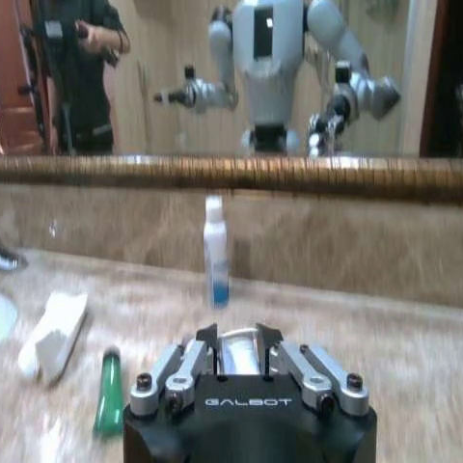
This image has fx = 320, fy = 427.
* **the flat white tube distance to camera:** 17 inches
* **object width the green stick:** 1 inch
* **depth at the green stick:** 15 inches
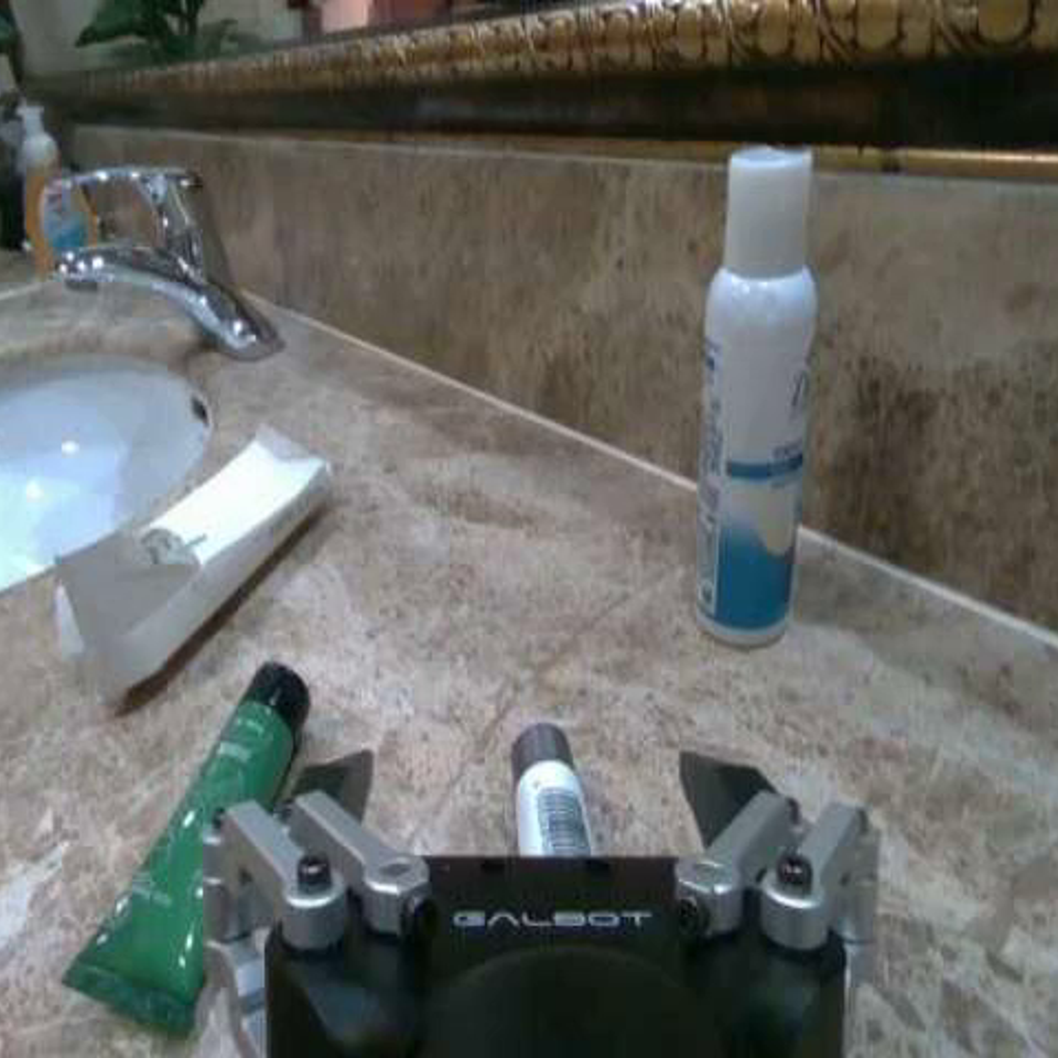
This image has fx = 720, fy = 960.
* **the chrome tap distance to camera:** 25 inches
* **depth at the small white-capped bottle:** 10 inches
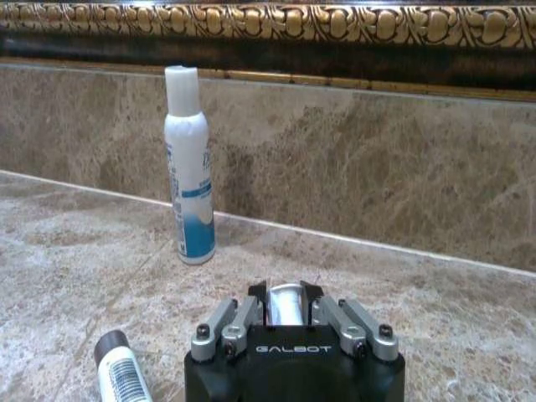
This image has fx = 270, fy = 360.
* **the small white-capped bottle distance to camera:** 10 inches
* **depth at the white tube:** 7 inches
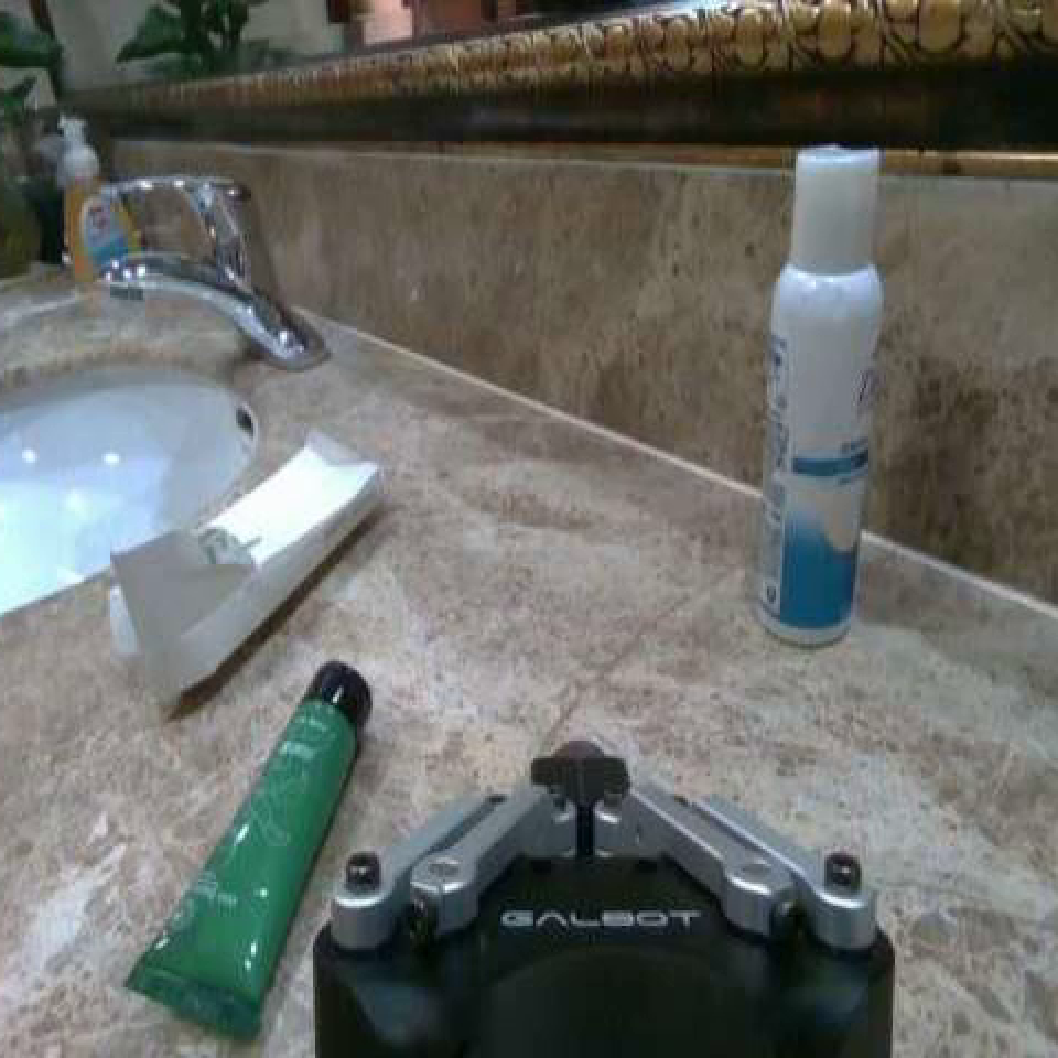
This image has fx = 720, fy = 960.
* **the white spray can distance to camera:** 10 inches
